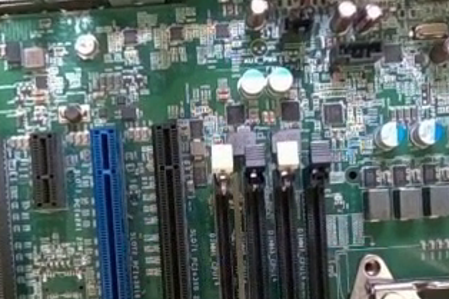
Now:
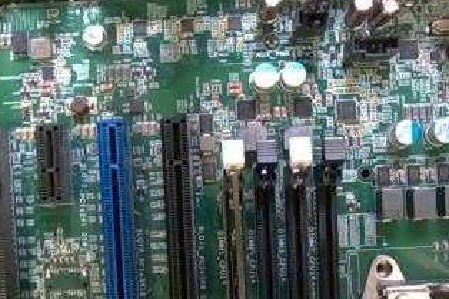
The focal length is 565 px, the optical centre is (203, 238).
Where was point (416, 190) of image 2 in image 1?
[403, 191]
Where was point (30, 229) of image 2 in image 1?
[27, 234]
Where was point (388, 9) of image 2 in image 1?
[371, 14]
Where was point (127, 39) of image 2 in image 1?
[118, 47]
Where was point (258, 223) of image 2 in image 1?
[248, 225]
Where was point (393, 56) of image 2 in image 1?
[378, 60]
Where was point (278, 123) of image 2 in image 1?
[266, 127]
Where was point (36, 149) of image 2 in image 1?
[31, 156]
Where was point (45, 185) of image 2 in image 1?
[39, 191]
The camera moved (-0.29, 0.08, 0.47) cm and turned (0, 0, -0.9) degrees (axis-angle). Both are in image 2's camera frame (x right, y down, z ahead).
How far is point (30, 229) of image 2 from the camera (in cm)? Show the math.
In image 1: (27, 234)
Lens distortion: small
Corrected for the turn = (27, 234) rotated by (0, 0, 0.9) degrees = (27, 231)
Disparity in x = 27 - 30 = -3 px, too small to triangulate
Depth by eye: about 19.3 cm
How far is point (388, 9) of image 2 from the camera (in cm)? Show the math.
In image 1: (371, 14)
Lens distortion: small
Corrected for the turn = (371, 14) rotated by (0, 0, 0.9) degrees = (374, 17)
Disparity in x = 374 - 388 = -14 px
Pixels from centre = 374 - 203 = 171 px
Depth = (focal length * move right - pixels from centre * move ahead) / disparity = (565 * (-0.29) - 171 * 0.47) / (-14) = (-163.85 - 80.37) / (-14) = -244.22 / (-14) = 17.4 cm
